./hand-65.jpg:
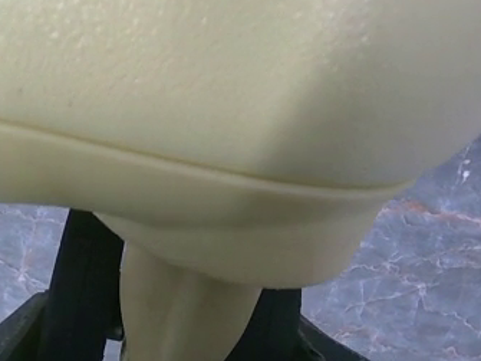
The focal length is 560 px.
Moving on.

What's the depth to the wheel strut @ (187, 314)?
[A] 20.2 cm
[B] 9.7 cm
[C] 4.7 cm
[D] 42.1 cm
B
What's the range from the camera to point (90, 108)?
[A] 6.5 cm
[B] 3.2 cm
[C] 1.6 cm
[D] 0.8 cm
A
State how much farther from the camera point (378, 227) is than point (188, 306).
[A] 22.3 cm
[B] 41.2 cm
A
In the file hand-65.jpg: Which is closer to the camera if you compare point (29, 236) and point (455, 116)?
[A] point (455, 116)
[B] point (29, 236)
A
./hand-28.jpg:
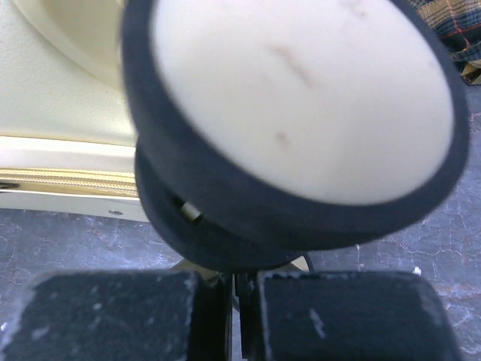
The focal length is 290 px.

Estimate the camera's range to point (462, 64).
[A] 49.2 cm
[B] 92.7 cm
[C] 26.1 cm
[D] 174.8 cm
C
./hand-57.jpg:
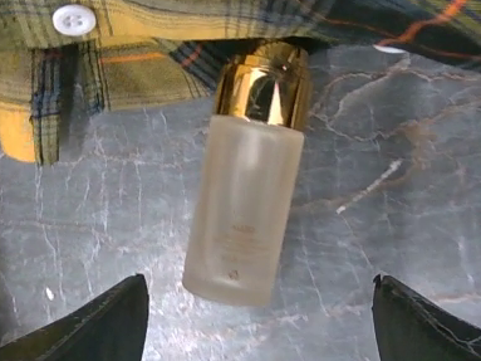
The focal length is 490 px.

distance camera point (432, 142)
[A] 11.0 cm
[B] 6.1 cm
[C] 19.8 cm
C
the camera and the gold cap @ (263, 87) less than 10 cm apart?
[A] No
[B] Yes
A
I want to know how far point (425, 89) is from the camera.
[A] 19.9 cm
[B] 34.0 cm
A
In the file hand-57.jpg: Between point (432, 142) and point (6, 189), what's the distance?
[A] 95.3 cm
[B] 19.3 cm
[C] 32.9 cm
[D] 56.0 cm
B
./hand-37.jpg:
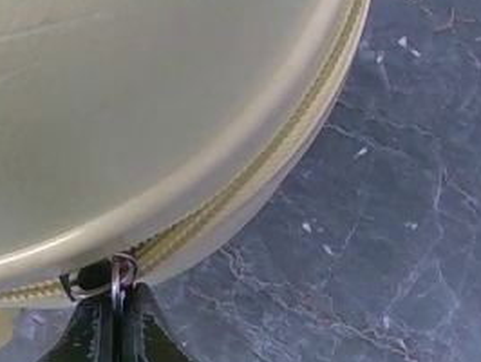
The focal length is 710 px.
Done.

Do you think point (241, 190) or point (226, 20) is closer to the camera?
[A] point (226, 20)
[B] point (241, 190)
A
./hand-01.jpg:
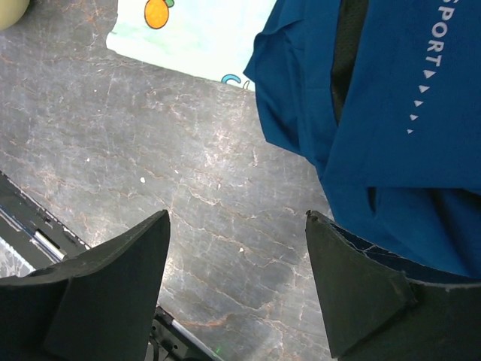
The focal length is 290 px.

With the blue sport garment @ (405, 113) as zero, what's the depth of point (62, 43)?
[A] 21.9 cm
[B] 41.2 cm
A
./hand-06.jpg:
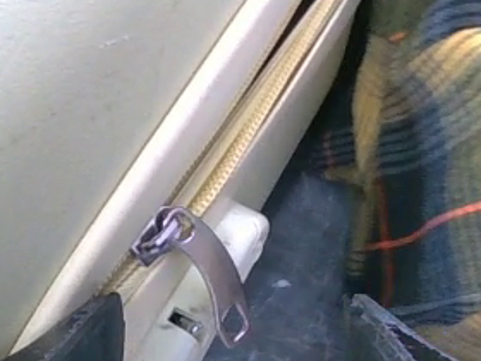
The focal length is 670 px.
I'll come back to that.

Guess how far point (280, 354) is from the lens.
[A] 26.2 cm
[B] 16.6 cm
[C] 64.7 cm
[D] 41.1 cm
A
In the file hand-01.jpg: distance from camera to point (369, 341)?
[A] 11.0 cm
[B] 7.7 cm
B
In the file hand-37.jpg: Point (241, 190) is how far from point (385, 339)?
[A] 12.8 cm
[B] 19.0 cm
A
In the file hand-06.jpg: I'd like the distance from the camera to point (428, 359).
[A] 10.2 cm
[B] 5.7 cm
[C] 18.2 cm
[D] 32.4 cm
A
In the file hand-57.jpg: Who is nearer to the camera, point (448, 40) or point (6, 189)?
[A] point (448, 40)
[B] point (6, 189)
A
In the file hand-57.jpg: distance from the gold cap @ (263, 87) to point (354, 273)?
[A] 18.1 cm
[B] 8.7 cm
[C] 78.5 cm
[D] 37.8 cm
B
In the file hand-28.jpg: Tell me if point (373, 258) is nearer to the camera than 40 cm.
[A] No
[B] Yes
B
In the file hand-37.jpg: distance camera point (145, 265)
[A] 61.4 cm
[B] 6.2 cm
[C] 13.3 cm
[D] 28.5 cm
C
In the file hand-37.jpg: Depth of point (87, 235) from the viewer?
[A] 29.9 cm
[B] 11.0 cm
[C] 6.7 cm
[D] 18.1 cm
B
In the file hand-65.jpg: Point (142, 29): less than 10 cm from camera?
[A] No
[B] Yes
B
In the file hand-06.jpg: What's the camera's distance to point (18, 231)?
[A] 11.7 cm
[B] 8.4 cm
A
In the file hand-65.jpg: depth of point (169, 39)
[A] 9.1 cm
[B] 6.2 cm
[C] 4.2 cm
B
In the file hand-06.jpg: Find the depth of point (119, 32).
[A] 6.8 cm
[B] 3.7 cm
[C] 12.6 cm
C
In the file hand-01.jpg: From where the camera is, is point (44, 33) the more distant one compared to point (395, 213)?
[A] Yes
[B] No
A
